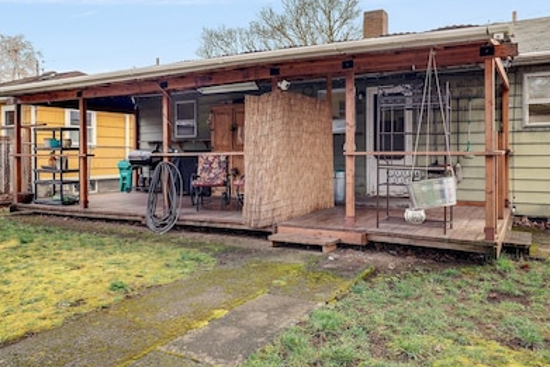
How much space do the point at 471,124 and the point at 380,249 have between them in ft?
10.3

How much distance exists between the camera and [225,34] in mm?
20939

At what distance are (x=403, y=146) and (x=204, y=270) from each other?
4304mm

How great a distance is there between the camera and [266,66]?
18.8 ft

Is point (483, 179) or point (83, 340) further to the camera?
point (483, 179)

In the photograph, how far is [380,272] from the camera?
13.8 ft

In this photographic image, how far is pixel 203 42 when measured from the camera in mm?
21758

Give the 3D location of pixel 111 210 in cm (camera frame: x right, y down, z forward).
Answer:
(-270, 43, 761)

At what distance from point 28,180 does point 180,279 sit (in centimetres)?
889

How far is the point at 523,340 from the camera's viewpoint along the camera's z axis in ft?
8.42

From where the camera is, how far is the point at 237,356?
97.2 inches

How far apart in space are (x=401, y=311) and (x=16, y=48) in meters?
22.7

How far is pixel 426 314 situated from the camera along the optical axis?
3053 mm

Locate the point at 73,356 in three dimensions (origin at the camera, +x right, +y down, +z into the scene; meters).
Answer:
(-1.12, 0.97, 2.62)

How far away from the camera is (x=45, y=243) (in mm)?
5935

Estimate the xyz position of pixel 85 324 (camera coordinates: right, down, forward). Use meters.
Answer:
(-1.26, 0.94, 3.12)

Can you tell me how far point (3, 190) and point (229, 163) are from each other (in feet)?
18.7

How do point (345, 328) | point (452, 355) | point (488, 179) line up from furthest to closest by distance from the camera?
point (488, 179)
point (345, 328)
point (452, 355)

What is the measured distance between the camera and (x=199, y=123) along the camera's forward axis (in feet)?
31.2

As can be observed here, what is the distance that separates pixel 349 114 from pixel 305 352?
10.7 feet

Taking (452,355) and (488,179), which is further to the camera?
(488,179)

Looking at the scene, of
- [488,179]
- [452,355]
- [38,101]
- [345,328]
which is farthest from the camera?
[38,101]
